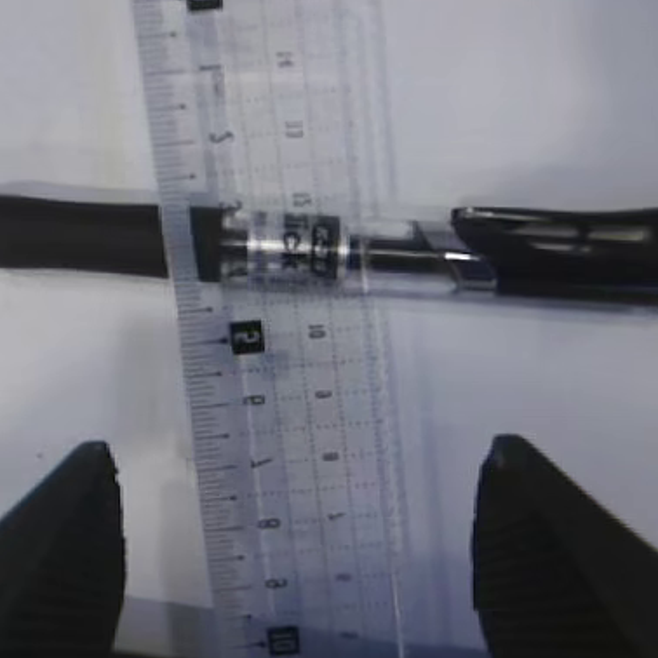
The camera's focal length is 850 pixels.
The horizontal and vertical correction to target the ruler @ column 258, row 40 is zero centimetres to the left and five centimetres up.
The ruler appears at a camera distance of thirteen centimetres.
